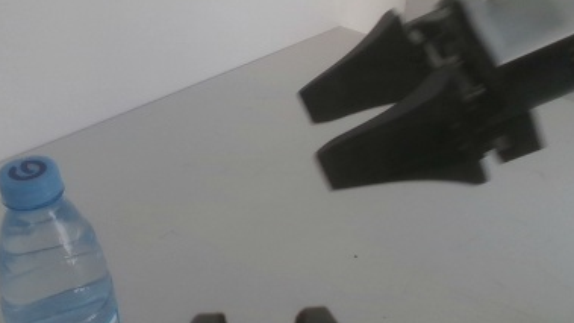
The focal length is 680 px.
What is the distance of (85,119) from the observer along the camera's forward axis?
730 mm

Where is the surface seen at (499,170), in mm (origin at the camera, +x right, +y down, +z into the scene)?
(199, 9, 658)

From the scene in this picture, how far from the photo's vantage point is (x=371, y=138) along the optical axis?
330 mm

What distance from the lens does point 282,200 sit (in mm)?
619

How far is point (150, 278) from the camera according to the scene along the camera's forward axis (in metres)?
0.533

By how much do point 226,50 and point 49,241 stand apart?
1.649ft

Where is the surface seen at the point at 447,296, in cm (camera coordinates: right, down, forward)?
(11.8, 10.0, 51.2)

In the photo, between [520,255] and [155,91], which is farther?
[155,91]

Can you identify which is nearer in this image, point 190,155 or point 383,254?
point 383,254

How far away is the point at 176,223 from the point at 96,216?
0.076m

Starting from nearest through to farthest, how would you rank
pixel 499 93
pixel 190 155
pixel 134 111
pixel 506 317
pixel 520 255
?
pixel 499 93 → pixel 506 317 → pixel 520 255 → pixel 190 155 → pixel 134 111

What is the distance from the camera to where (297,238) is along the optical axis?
1.876ft

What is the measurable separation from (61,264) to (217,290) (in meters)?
0.162

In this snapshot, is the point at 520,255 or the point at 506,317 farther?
the point at 520,255

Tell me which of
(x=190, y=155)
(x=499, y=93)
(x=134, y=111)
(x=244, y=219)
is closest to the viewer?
(x=499, y=93)

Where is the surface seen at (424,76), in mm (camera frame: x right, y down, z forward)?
(75, -46, 381)

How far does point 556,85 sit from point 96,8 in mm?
497

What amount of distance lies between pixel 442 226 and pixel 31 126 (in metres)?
0.415

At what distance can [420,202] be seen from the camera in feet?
2.021

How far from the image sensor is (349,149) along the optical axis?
33.6cm

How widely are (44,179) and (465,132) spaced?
0.219 meters

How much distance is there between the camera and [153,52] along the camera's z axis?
76.1cm

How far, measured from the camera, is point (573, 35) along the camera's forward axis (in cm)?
31.6
